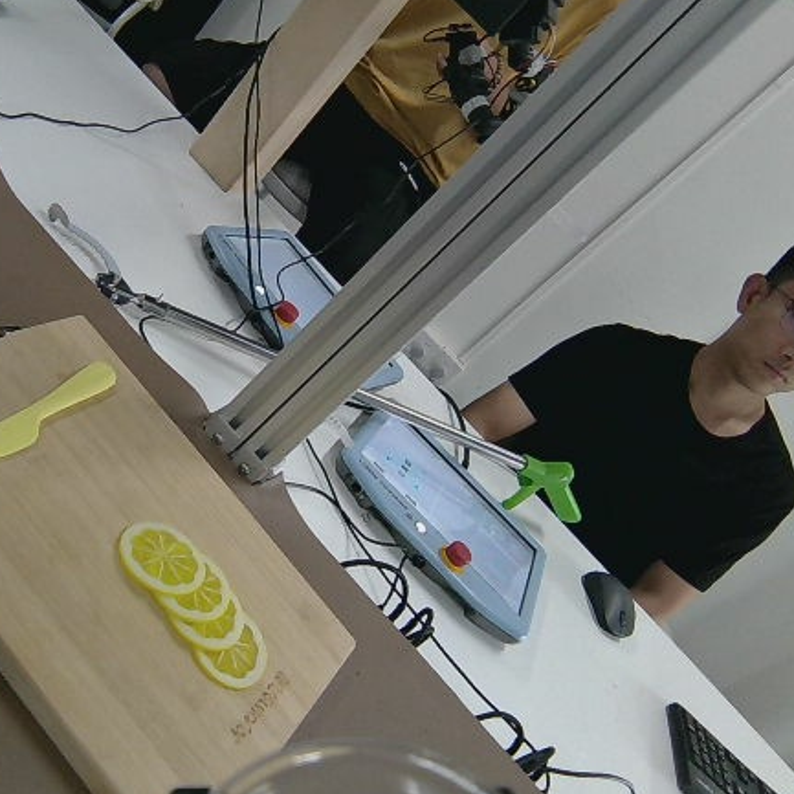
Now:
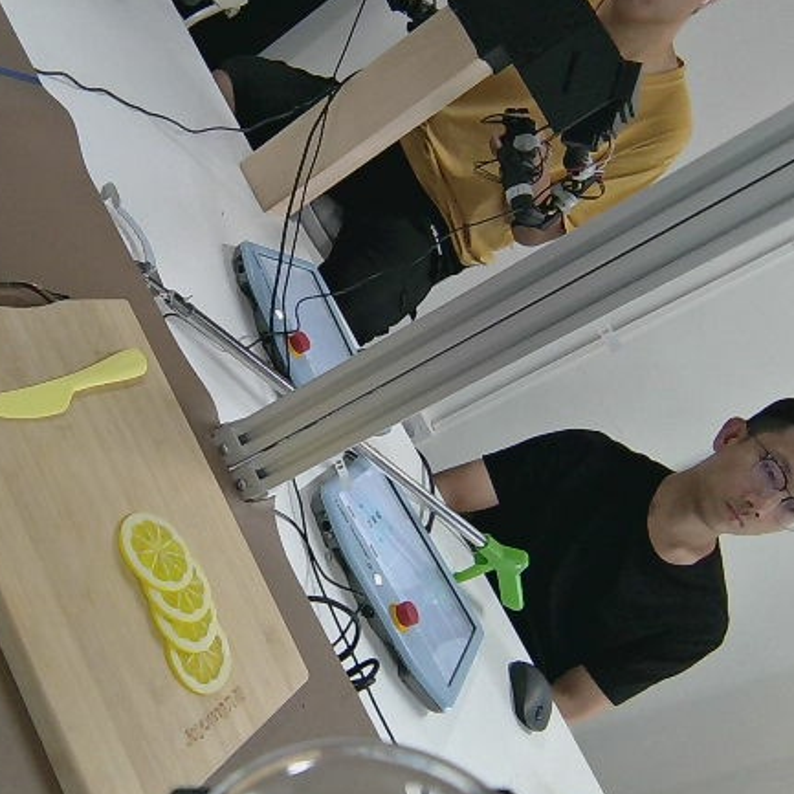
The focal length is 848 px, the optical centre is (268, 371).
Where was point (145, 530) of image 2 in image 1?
[146, 540]
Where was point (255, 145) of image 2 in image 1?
[200, 128]
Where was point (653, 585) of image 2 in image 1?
[712, 463]
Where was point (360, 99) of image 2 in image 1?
[290, 54]
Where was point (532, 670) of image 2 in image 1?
[607, 578]
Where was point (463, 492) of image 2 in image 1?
[496, 419]
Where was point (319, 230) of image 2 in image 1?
[290, 196]
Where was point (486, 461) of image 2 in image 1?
[513, 381]
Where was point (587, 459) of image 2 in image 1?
[615, 353]
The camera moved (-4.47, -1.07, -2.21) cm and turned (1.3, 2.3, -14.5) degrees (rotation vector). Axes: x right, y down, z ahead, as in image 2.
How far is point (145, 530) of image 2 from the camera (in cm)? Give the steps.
In image 1: (146, 540)
Lens distortion: small
Without the rotation = (146, 540) rotated by (-1.3, -2.3, 14.5) degrees = (69, 520)
Parallax in x = 69 - 145 = -76 px
Pixels from centre = 69 - 268 = -199 px
Depth = (focal length * move right - pixels from centre * move ahead) / parallax = (848 * (-4.47) - (-199) * (-2.21)) / (-76) = (-3790.56 - 439.79) / (-76) = -4230.35 / (-76) = 55.7 cm
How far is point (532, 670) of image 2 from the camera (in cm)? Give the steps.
In image 1: (607, 578)
Lens distortion: small
Without the rotation = (607, 578) rotated by (-1.3, -2.3, 14.5) degrees = (506, 669)
Parallax in x = 506 - 532 = -26 px
Pixels from centre = 506 - 268 = 238 px
Depth = (focal length * move right - pixels from centre * move ahead) / parallax = (848 * (-4.47) - 238 * (-2.21)) / (-26) = (-3790.56 - (-525.98)) / (-26) = -3264.58 / (-26) = 125.6 cm
